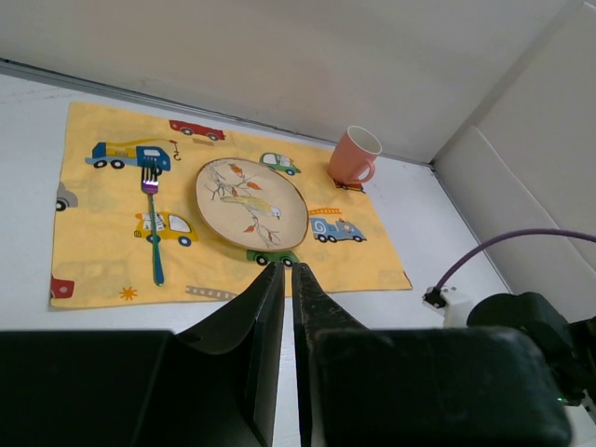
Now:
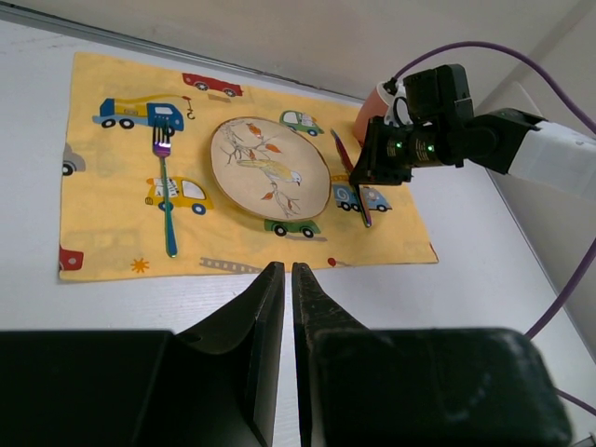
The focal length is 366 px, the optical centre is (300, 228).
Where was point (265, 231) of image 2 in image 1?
[248, 261]
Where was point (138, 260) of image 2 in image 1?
[126, 288]
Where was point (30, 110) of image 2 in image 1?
[27, 152]
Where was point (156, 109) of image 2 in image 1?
[145, 151]
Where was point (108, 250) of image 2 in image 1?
[98, 279]
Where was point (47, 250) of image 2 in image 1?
[38, 280]
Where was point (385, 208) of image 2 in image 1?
[360, 238]
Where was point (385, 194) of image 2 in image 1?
[359, 226]
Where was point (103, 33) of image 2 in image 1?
[97, 86]
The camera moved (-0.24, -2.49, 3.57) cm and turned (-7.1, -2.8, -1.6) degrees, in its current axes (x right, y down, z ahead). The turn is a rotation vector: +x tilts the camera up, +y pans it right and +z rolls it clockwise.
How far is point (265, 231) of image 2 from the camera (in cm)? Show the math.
Same point in image 1: (248, 261)
Lens distortion: small
With the camera's turn undone = (248, 261) rotated by (7.1, 2.8, 1.6) degrees = (266, 214)
Shift in y = 214 - 231 = -17 px
Pixels from centre = 214 - 228 = -14 px
Depth = (focal length * move down - pixels from centre * move ahead) / shift = (366 * (-2.49) - (-14) * 3.57) / (-17) = (-911.34 - (-49.98)) / (-17) = -861.36 / (-17) = 50.7 cm
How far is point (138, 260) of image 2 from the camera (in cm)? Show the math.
Same point in image 1: (126, 288)
Lens distortion: small
With the camera's turn undone = (126, 288) rotated by (7.1, 2.8, 1.6) degrees = (148, 237)
Shift in y = 237 - 260 = -23 px
Pixels from centre = 237 - 228 = 9 px
Depth = (focal length * move down - pixels from centre * move ahead) / shift = (366 * (-2.49) - 9 * 3.57) / (-23) = (-911.34 - 32.13) / (-23) = -943.47 / (-23) = 41.0 cm
